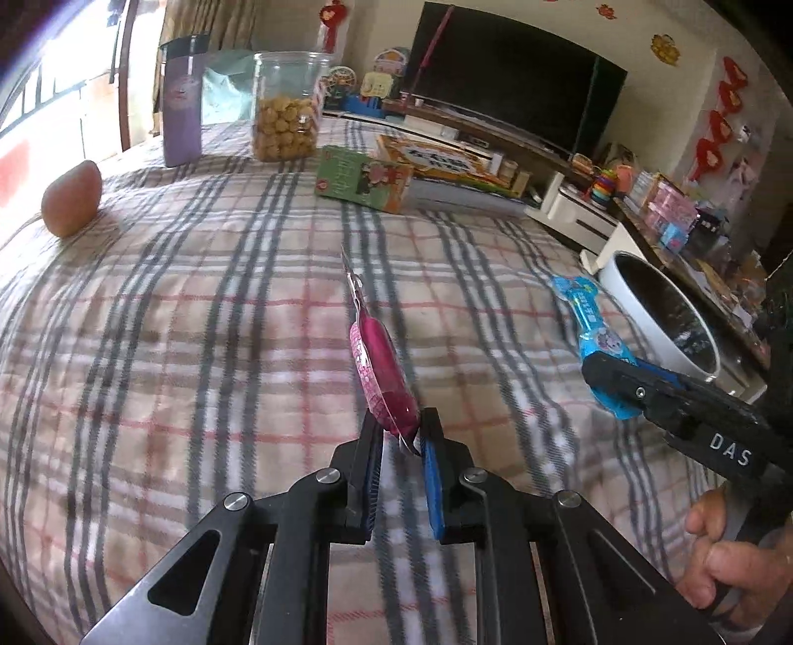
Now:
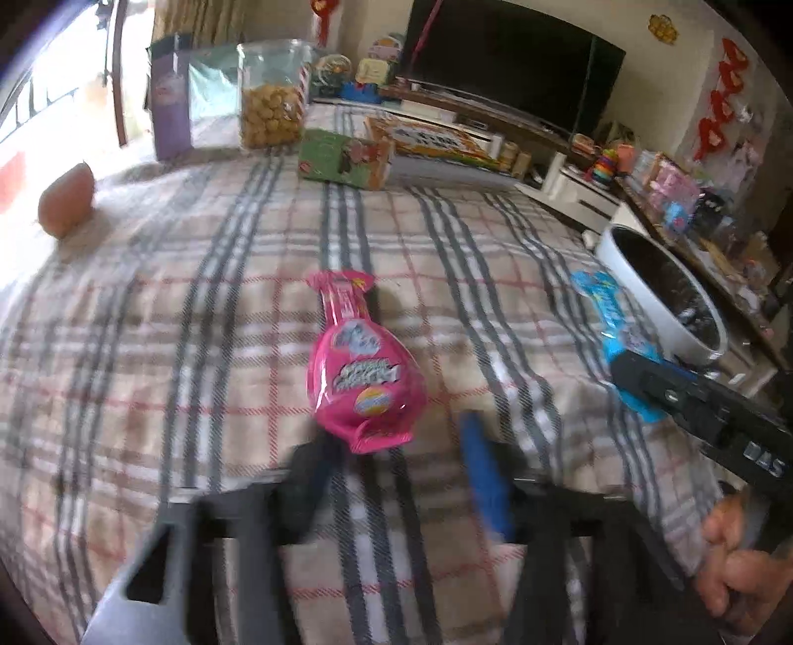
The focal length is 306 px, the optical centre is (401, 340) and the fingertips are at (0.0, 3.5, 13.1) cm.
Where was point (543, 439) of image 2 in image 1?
[562, 462]
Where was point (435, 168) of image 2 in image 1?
[451, 194]
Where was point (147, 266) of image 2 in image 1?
[162, 278]
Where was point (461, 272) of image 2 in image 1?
[481, 301]
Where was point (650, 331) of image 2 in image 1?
[651, 356]
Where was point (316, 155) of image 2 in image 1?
[335, 174]
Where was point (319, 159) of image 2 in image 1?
[338, 178]
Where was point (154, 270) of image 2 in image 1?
[171, 284]
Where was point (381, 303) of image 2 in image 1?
[408, 331]
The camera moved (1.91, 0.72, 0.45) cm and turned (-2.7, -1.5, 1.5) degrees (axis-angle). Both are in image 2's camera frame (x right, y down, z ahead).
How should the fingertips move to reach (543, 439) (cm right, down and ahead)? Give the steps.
Match in image 1: (562, 462)
Lens distortion: too large to triangulate
Estimated depth ~ 12.4 cm
Right of the camera ~ 6.5 cm
Down from the camera ~ 4.6 cm
From the fingertips = (right, down, depth) - fingertips = (6.5, 4.6, 12.4) - (0.0, 3.5, 13.1) = (6.5, 1.1, -0.7) cm
Between the fingers? no
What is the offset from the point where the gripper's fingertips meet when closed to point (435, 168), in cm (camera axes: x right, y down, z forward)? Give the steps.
Match in image 1: (451, 194)
Lens distortion: large, but it mostly cancels out here
Without the rotation = (451, 194) rotated by (2.7, 1.5, -1.5) degrees = (456, 174)
Disparity in x = 456 - 435 = 21 px
Pixels from centre = 456 - 401 = 55 px
Depth = (focal length * move right - pixels from centre * move ahead) / disparity = (306 * 1.91 - 55 * 0.45) / 21 = (584.46 - 24.75) / 21 = 559.71 / 21 = 26.7 cm
Right of the camera ~ 3.4 cm
Down from the camera ~ -17.0 cm
From the fingertips = (right, down, depth) - fingertips = (3.4, -17.0, 26.7) - (0.0, 3.5, 13.1) = (3.4, -20.5, 13.6) cm
Between the fingers? no
